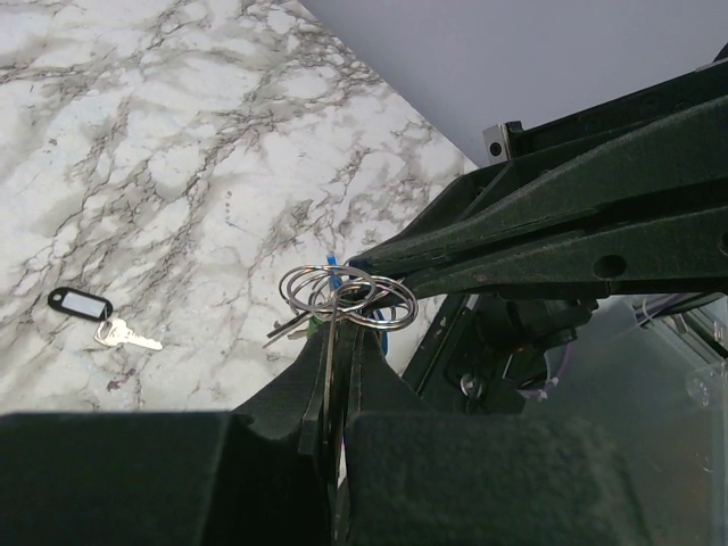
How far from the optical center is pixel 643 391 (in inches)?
26.91

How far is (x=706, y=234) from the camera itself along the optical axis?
0.421 feet

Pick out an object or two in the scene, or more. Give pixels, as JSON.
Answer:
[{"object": "keyring", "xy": [347, 298]}]

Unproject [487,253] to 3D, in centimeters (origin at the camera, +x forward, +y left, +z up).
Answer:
(14.6, -3.9, 0.8)

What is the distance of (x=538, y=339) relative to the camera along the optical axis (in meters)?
0.482

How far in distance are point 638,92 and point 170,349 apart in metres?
0.382

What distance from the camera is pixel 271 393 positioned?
0.088 meters

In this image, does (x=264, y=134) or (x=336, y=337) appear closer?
(x=336, y=337)

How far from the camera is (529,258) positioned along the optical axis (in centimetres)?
14.2

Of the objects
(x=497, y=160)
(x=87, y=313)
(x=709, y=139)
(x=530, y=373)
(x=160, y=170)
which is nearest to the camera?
(x=709, y=139)

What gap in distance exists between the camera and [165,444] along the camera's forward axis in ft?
0.106

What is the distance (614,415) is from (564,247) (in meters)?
0.604

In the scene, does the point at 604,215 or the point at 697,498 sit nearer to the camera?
the point at 604,215

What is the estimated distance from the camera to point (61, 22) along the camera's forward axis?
48.3 cm

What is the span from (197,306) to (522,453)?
0.424 metres

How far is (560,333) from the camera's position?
460mm

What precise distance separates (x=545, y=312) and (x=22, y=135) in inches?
21.04

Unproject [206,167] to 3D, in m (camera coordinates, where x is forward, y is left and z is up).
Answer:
(0.490, 0.178, 0.122)
